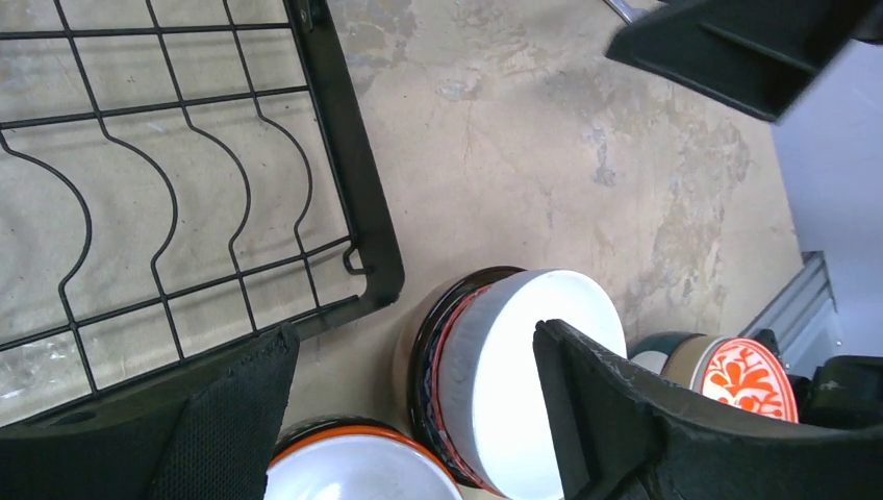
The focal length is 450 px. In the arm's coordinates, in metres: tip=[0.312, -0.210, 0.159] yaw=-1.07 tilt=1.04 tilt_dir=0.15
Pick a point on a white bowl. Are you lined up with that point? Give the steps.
White bowl: pixel (492, 403)
Going straight down, the gripper lands at: (319, 317)
Offset right in the picture ≈ 0.054 m
Offset up in the picture ≈ -0.036 m
Picture right, in the arm's axes = (cos(yaw), sin(yaw)) = (cos(-1.07), sin(-1.07)) = (0.480, -0.877)
Picture up, in the arm's axes = (-sin(yaw), cos(yaw)) = (0.877, 0.480)
Move = offset right × picture right + offset up × picture up = 0.054 × (0.480, -0.877) + (-0.036) × (0.877, 0.480) = (-0.006, -0.065) m
New position = tip + move = (0.312, -0.210) + (-0.006, -0.065) = (0.306, -0.275) m
Distance to move = √((-0.006)² + (-0.065)²) = 0.065 m
Lined up (within 0.02 m)? 0.065 ≥ 0.02, so no
